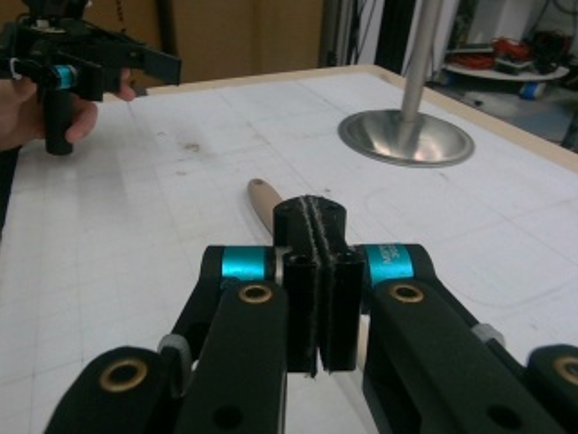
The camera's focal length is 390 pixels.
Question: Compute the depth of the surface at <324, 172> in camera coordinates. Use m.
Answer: 0.379

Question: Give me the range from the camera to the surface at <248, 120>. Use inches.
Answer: 18.8

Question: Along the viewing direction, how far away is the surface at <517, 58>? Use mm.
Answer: 2596

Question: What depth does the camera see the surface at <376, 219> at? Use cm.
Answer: 31.9

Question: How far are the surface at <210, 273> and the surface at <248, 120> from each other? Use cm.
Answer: 41.8

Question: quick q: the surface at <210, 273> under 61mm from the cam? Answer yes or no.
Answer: no

